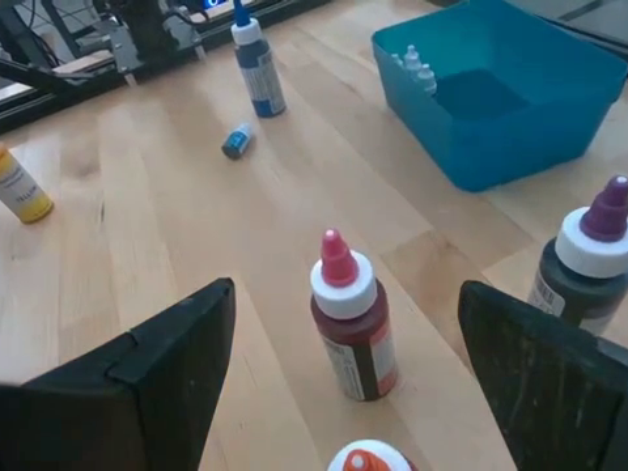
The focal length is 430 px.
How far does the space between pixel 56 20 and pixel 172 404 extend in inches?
128.85

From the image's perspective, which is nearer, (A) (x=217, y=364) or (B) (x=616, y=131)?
(A) (x=217, y=364)

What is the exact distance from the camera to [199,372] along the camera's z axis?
79 millimetres

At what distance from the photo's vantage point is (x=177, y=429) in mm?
71

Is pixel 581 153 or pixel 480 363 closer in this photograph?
pixel 480 363

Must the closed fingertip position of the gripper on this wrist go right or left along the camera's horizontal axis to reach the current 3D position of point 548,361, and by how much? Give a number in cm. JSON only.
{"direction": "right", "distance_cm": 3.1}

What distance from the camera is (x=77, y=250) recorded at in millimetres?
379

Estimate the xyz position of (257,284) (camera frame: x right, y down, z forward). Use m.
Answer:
(-0.042, 0.036, 0.310)

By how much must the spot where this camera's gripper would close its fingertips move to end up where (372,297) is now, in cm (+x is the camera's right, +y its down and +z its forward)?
(1.5, 0.8, 6.9)

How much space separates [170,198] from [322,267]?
0.896ft

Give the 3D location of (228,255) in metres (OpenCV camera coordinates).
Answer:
(-0.068, 0.016, 0.335)

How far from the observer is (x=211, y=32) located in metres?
0.621

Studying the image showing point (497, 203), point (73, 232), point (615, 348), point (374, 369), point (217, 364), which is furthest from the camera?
point (73, 232)

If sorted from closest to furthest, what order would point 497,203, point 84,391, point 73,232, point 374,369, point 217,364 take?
point 84,391, point 217,364, point 374,369, point 497,203, point 73,232

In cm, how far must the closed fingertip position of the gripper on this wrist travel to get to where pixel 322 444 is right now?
15.0

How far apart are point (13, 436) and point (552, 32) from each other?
419 mm

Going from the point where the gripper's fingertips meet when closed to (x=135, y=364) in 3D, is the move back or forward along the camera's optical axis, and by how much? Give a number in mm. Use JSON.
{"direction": "back", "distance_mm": 48}

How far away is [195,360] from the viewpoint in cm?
7.7

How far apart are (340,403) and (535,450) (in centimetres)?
17.3

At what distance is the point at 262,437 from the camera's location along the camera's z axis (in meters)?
0.235

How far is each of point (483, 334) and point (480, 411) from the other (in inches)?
5.97

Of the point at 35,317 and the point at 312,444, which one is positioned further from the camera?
the point at 35,317

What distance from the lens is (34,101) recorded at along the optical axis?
1.930ft

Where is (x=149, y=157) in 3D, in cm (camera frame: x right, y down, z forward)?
(-18.0, -8.5, 46.0)

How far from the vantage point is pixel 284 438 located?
0.232 metres

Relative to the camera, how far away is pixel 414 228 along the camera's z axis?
31.5 cm
